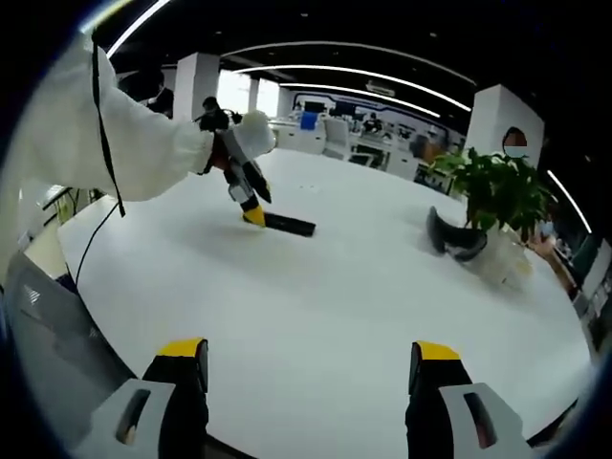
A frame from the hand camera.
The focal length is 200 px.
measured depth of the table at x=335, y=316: 0.249 metres.
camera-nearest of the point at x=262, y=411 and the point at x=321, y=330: The point at x=262, y=411.
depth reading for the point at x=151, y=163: 0.204 metres.
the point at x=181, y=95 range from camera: 2.277 metres.
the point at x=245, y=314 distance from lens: 0.234 metres.
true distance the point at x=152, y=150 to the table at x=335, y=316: 0.341 metres.
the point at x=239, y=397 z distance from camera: 0.150 metres.
